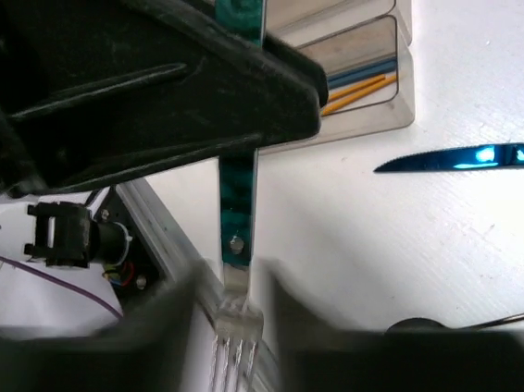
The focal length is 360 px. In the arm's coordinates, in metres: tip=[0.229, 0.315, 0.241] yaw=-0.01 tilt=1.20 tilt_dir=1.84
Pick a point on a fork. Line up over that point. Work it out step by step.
Fork: at (237, 203)
Going straight down, the gripper lands at: (387, 291)
Error right in the picture ~ 0.024 m, after correcting for the viewing angle (in raw pixels, the point is left of the landing spot)
Error up in the picture ~ 0.015 m
Picture right, in the arm's axes = (cos(yaw), sin(yaw)) = (cos(-0.01), sin(-0.01)) = (1.000, -0.010)
Picture up, in the arm's axes = (-sin(yaw), cos(yaw)) = (0.010, 1.000)
Move = error right * picture right + error up * picture up = 0.024 * (1.000, -0.010) + 0.015 * (0.010, 1.000) = (0.024, 0.015) m
Target = tip + move = (0.229, 0.315) + (0.024, 0.015) = (0.253, 0.330) m
Distance to move = sqrt(0.024**2 + 0.015**2) = 0.028 m
Lined up to begin with (within 0.02 m)? 0.028 >= 0.02, so no
